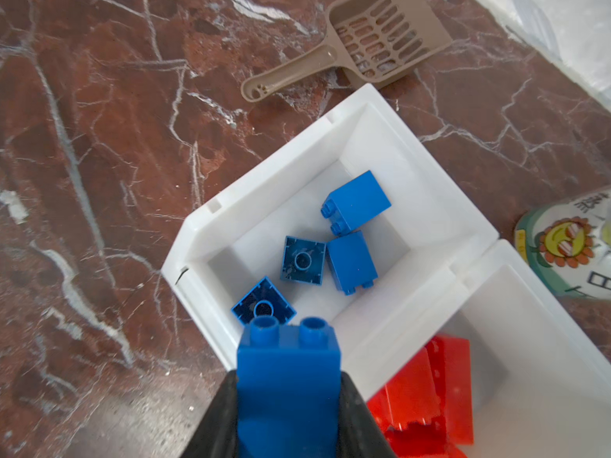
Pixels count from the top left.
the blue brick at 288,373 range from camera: 3.1 inches
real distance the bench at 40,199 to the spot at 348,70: 11.5 inches
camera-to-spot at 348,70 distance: 9.8 inches
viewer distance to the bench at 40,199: 8.2 inches
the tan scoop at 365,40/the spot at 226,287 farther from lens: the tan scoop at 365,40
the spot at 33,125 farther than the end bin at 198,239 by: 2.5 inches
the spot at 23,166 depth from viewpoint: 8.3 inches
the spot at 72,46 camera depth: 9.3 inches
